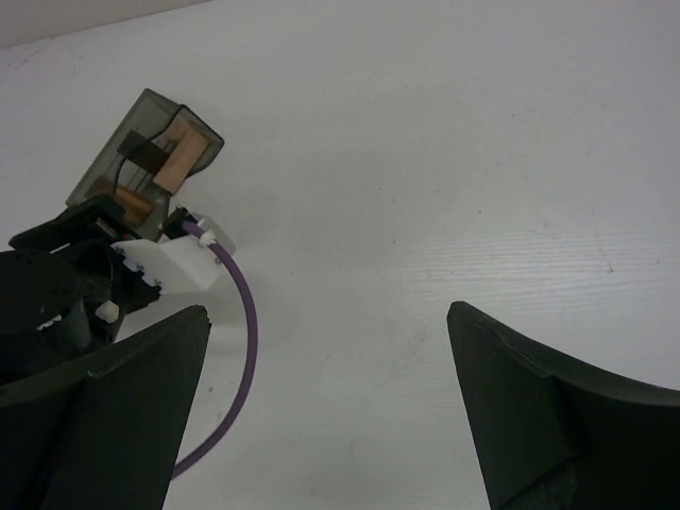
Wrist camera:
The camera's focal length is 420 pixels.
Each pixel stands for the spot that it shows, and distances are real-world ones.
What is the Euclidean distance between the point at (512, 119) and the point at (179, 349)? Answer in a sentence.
The distance separating the point at (512, 119) and the point at (179, 349) is roughly 400mm.
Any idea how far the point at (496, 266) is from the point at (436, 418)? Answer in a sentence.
The point at (436, 418) lies at a distance from the point at (496, 266) of about 149mm.
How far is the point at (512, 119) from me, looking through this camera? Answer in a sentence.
The distance from the camera to the point at (512, 119) is 415mm.
